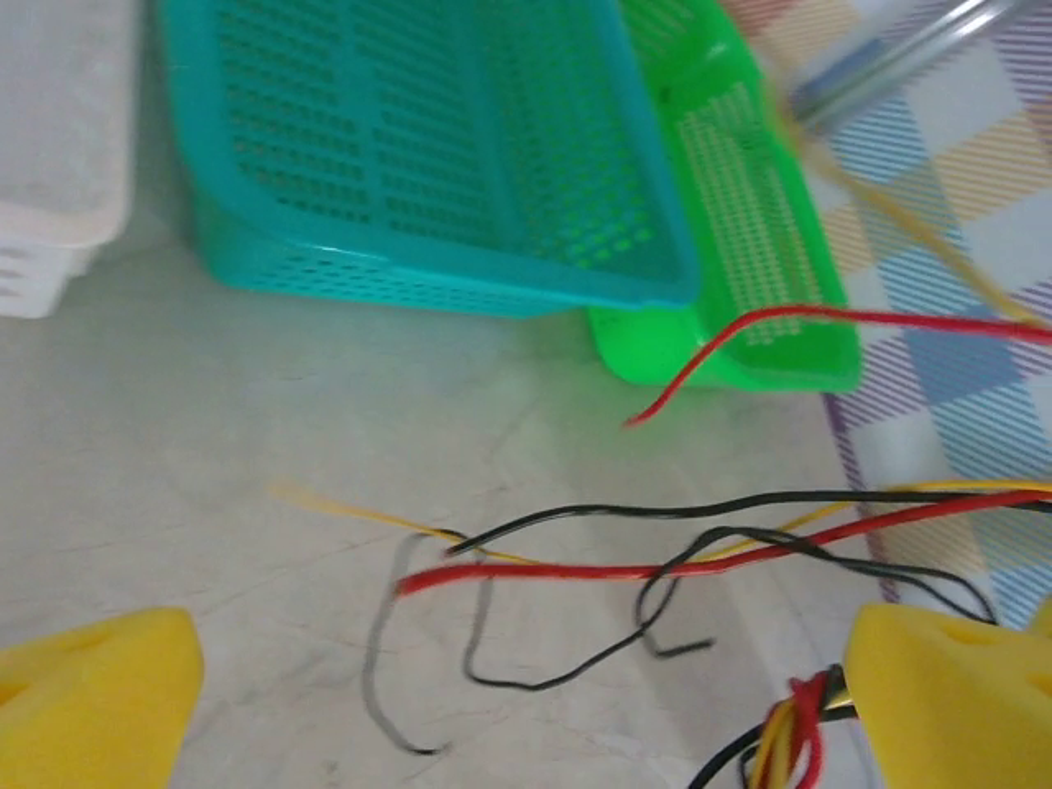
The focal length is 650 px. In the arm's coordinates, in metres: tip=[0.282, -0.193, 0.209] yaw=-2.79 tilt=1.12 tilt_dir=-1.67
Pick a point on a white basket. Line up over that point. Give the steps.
White basket: pixel (68, 50)
Spot straight below the gripper: (146, 698)
Gap right in the picture ≈ -0.087 m
Gap up in the picture ≈ 0.183 m
Picture right, in the arm's axes = (cos(yaw), sin(yaw)) = (cos(-2.79), sin(-2.79)) = (-0.939, -0.344)
Picture up, in the arm's axes = (-sin(yaw), cos(yaw)) = (0.344, -0.939)
Move = gap right · picture right + gap up · picture up = -0.087 · (-0.939, -0.344) + 0.183 · (0.344, -0.939) = (0.145, -0.142) m
New position = tip + move = (0.282, -0.193) + (0.145, -0.142) = (0.427, -0.335) m
Length of the move = √(0.145² + (-0.142)²) = 0.203 m
Lined up before the move (within 0.02 m)? 0.203 ≥ 0.02, so no
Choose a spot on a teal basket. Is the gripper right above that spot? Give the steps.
Teal basket: pixel (439, 155)
Spot straight below the gripper: (146, 698)
Gap right in the picture ≈ 0.088 m
Gap up in the picture ≈ 0.309 m
Picture right, in the arm's axes = (cos(yaw), sin(yaw)) = (cos(-2.79), sin(-2.79)) = (-0.939, -0.344)
Picture up, in the arm's axes = (-sin(yaw), cos(yaw)) = (0.344, -0.939)
Move = gap right · picture right + gap up · picture up = 0.088 · (-0.939, -0.344) + 0.309 · (0.344, -0.939) = (0.024, -0.320) m
New position = tip + move = (0.282, -0.193) + (0.024, -0.320) = (0.306, -0.513) m
Length of the move = √(0.024² + (-0.320)²) = 0.321 m
Lined up (within 0.02 m)? 0.321 ≥ 0.02, so no
